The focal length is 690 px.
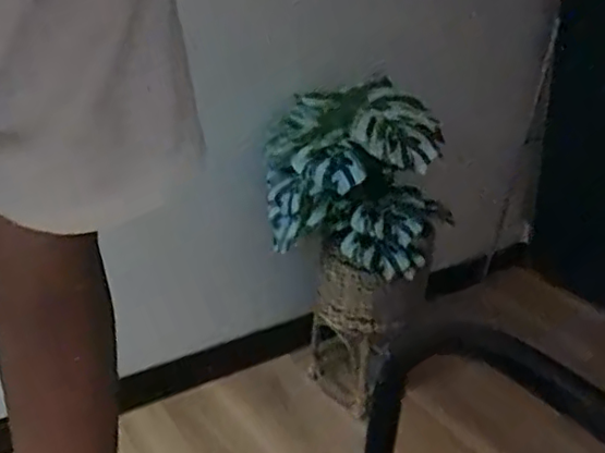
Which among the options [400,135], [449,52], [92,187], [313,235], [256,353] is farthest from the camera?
[256,353]

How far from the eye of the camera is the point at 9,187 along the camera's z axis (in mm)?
297

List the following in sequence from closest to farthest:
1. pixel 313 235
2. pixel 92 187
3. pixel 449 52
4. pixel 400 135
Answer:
pixel 92 187 → pixel 400 135 → pixel 449 52 → pixel 313 235

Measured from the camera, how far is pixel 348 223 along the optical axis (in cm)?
120.6

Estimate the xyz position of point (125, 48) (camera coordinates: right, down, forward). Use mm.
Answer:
(-69, -70, 277)

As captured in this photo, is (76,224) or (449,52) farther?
(449,52)

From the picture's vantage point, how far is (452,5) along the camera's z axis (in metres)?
1.21

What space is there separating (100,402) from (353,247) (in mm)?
836

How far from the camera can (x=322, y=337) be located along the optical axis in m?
1.47

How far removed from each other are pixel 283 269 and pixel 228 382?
0.917 feet

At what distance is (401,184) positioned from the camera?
1.25 meters

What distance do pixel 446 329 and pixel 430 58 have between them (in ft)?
1.71

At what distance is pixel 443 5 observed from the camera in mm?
1222

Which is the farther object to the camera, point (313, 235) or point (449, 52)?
point (313, 235)

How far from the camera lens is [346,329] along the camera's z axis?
1.36m

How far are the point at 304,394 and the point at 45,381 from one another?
1.11 meters

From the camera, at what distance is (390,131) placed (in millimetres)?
1116

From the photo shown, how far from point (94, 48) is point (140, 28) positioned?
0.78 inches

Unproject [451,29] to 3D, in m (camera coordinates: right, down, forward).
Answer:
(0.269, -0.354, 1.218)

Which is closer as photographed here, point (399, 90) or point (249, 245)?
point (399, 90)

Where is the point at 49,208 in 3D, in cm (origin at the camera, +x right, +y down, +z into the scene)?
(-10.8, -0.8, 30.5)

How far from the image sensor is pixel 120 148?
0.964 ft

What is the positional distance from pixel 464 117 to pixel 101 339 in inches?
39.03
